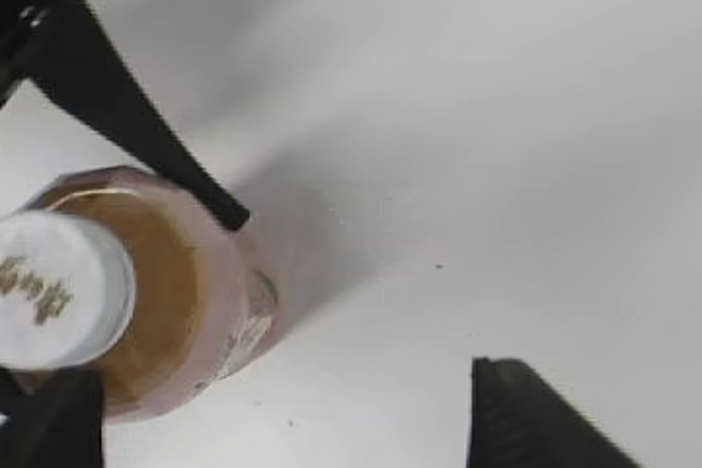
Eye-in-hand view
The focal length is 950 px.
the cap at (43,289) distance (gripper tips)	75 mm
